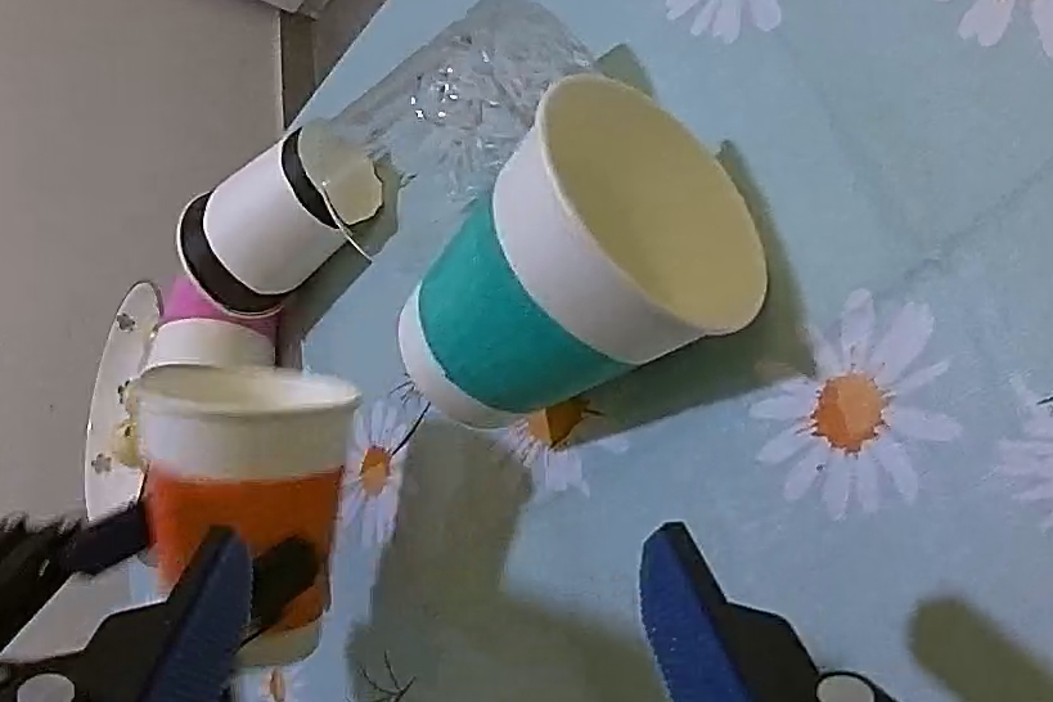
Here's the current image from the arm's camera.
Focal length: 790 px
Once the picture is rotated 180 degrees, which would have the larger top-origin y pixel value, the teal-banded cup at 613,244 or the orange-banded paper cup at 242,448?
Options: the teal-banded cup | the orange-banded paper cup
-> the teal-banded cup
Sliding the orange-banded paper cup at 242,448 toward the teal-banded cup at 613,244? Push it left or right, as the camera sees it?
Options: left | right
-> right
If paper is unrolled rightward across the image from beyond both, which of the teal-banded cup at 613,244 or the orange-banded paper cup at 242,448 vanishes under it second?
Options: the orange-banded paper cup | the teal-banded cup
-> the teal-banded cup
